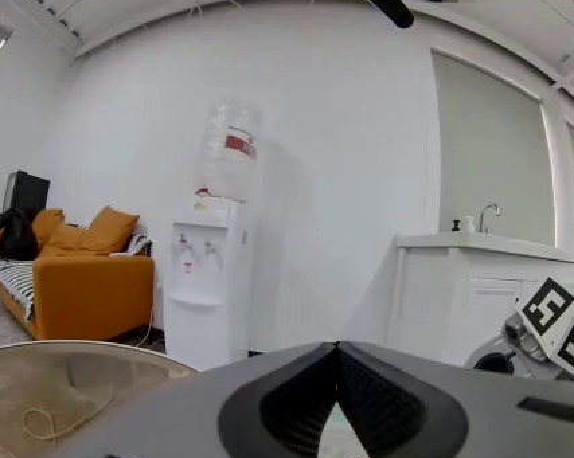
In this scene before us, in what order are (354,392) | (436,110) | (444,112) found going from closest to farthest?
(354,392), (436,110), (444,112)

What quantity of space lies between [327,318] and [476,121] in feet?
6.086

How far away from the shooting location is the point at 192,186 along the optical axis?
95.4cm

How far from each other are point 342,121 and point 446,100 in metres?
0.955

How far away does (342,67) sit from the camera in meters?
1.151

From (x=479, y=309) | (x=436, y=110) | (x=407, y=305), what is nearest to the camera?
(x=479, y=309)

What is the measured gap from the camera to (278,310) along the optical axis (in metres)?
1.057

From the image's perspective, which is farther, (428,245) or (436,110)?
(436,110)

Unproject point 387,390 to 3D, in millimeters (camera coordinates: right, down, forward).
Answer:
(33, 59, 54)

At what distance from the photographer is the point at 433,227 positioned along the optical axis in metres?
0.958

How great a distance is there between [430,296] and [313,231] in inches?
25.44

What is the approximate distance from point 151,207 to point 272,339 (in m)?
1.106

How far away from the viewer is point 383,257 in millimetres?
992

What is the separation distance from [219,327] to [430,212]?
121.2 cm

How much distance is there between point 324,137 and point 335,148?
0.093 metres

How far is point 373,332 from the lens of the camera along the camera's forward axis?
963mm

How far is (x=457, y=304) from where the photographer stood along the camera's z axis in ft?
1.563

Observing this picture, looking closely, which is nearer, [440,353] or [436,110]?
[440,353]

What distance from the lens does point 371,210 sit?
40.44 inches

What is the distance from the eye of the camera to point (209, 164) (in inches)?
35.14

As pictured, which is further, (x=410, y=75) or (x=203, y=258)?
(x=410, y=75)

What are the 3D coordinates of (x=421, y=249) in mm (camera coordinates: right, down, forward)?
(567, 84, 737)

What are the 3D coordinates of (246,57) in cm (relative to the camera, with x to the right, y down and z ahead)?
(-35.6, -126.2, 128.4)
